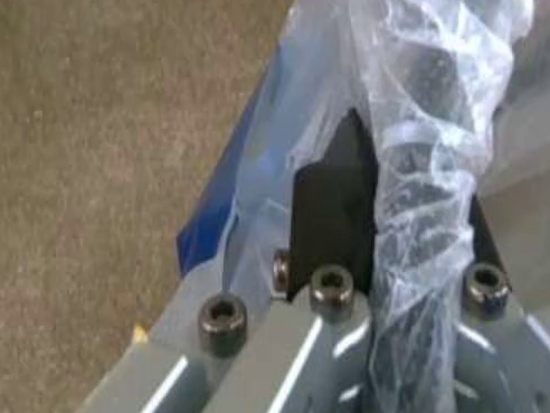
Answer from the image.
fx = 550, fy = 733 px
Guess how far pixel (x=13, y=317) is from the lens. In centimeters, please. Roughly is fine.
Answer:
approximately 44 cm
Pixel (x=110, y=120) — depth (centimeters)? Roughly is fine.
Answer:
approximately 51 cm
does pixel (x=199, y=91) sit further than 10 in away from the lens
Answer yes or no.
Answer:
yes
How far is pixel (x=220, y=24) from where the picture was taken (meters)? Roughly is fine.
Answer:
approximately 0.57 m
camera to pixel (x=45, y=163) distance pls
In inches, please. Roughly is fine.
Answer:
approximately 19 in
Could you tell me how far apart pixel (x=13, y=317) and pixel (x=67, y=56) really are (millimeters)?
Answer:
approximately 194 mm
